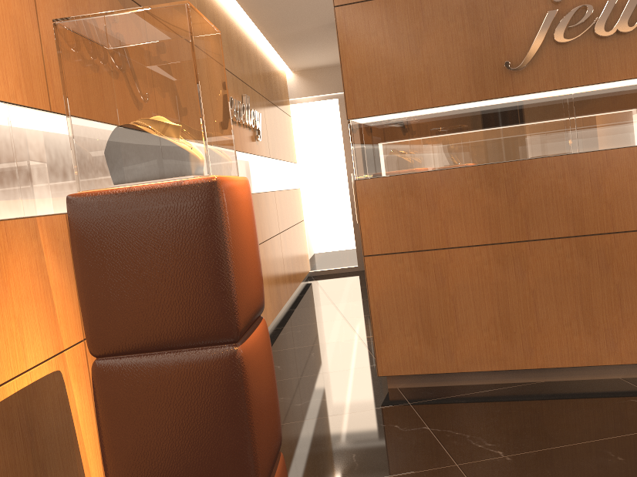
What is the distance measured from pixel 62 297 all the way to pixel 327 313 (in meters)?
5.28

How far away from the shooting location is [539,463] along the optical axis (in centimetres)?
324

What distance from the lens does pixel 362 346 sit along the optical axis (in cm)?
601

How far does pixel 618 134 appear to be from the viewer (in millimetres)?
4103

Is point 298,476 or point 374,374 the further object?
point 374,374

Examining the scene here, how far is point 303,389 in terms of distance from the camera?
4.95 meters

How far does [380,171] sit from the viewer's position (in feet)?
14.8

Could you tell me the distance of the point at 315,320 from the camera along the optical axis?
294 inches

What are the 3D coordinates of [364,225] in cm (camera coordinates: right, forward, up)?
(31, 458, 9)

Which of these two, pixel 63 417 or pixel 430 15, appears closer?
pixel 63 417

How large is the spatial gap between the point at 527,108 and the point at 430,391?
6.36 ft

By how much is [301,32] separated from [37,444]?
265 inches

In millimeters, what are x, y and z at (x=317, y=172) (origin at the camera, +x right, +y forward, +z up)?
(-17, 11058, 1061)

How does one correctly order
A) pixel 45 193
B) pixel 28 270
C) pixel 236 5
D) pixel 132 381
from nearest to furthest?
pixel 132 381, pixel 28 270, pixel 45 193, pixel 236 5

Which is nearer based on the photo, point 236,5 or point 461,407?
point 461,407

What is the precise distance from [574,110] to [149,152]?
10.0ft

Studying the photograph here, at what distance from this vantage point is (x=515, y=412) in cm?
394

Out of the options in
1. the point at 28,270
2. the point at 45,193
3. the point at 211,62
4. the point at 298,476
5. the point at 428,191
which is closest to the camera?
the point at 211,62

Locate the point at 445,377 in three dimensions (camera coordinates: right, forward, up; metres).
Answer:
(0.86, 4.60, -0.93)

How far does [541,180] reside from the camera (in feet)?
13.9

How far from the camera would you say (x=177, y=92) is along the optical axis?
1.96 m

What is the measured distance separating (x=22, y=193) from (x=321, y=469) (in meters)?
2.01

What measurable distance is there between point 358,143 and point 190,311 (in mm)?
2771
